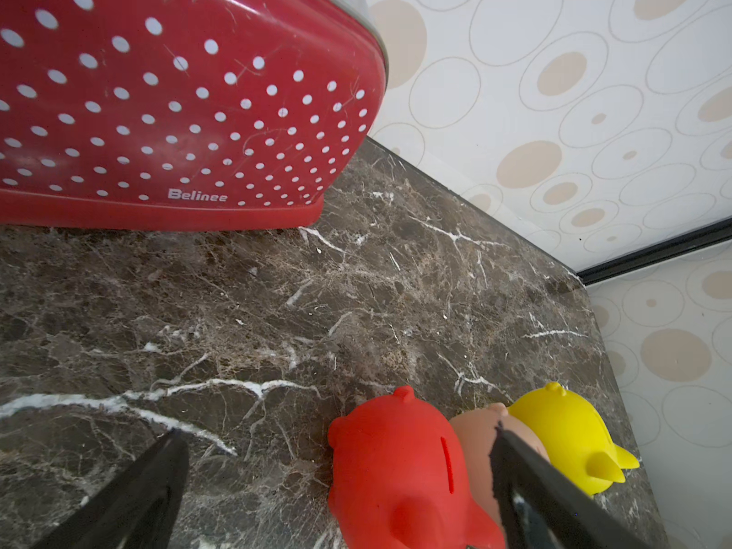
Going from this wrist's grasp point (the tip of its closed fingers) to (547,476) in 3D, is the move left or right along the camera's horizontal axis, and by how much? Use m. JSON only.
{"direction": "right", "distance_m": 0.052}

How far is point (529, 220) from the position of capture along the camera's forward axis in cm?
72.4

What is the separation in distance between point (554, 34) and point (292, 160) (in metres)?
0.413

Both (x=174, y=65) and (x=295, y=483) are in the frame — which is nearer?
(x=174, y=65)

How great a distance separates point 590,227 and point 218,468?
2.740 ft

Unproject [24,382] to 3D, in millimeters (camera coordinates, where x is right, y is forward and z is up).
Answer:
(-212, 170, -63)

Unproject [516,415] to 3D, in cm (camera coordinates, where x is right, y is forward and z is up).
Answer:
(18.5, 40.6, -16.5)

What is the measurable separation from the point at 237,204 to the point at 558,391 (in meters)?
0.418

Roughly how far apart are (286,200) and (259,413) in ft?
0.579

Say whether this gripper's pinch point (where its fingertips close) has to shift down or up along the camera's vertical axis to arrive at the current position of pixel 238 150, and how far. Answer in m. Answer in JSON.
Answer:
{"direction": "up", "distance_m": 0.129}

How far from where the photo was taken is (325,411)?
0.936 ft

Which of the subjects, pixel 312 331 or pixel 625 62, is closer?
pixel 312 331

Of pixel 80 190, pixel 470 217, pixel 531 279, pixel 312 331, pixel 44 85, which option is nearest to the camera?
pixel 44 85

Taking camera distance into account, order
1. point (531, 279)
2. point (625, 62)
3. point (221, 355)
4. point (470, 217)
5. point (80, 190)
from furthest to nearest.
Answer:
1. point (531, 279)
2. point (470, 217)
3. point (625, 62)
4. point (221, 355)
5. point (80, 190)

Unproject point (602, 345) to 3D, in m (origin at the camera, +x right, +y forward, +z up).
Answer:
(0.530, 0.753, -0.150)

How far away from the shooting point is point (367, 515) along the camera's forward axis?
8.07 inches

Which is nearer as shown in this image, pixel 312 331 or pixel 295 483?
pixel 295 483

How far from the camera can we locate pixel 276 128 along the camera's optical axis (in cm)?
19.7

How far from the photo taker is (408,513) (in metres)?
0.196

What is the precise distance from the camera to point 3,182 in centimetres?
16.2

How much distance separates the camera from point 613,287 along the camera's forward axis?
33.18 inches

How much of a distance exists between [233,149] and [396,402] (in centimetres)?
21.5

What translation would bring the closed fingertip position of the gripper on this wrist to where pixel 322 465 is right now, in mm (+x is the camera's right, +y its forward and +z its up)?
(-30, 173, -107)

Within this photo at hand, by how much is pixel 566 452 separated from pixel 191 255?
44.0 cm

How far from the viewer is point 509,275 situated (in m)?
0.608

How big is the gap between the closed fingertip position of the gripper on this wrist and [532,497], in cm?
5.2

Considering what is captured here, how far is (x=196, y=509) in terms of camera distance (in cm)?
20.2
